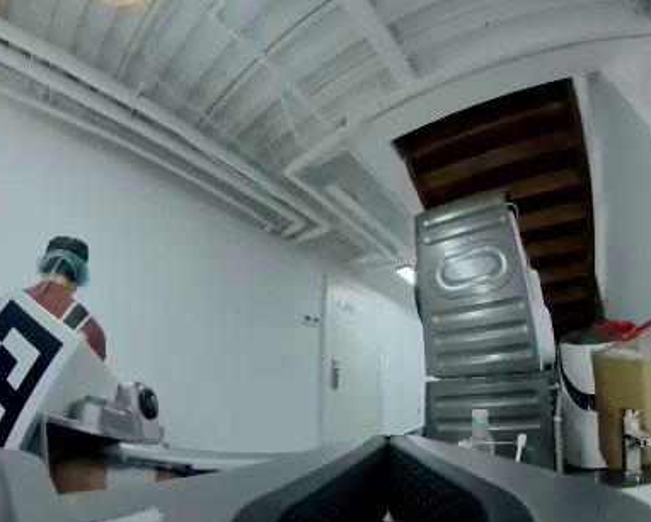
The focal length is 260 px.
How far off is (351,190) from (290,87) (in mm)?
1129

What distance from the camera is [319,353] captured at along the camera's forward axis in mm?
2561

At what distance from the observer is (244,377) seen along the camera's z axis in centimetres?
197.0

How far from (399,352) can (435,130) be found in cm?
296.5

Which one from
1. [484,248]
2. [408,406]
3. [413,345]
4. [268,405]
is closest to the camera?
[484,248]

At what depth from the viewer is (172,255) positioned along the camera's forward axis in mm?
1921

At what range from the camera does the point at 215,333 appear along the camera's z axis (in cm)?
195.2

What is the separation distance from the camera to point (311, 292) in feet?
9.012

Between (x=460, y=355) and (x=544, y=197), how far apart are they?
1560 millimetres

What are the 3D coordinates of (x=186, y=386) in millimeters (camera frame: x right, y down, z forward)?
(-1021, 828, 1664)

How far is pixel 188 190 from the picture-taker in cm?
215.0

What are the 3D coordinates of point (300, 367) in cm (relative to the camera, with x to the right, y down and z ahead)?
(-26.4, 99.8, 235.7)

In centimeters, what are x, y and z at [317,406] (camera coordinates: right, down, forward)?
(-12.8, 141.0, 230.8)

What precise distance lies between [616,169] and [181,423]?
3382mm

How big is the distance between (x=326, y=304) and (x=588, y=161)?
272.9cm

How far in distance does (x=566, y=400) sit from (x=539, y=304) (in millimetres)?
806

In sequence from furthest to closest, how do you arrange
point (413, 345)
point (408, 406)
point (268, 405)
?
point (413, 345) > point (408, 406) > point (268, 405)

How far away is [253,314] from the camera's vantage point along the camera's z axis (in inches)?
87.31

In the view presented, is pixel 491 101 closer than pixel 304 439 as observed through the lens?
Yes

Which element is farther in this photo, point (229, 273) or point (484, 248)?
point (229, 273)

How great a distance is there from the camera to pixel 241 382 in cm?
193.9

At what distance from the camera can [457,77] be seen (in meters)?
1.243

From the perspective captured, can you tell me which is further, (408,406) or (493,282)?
(408,406)
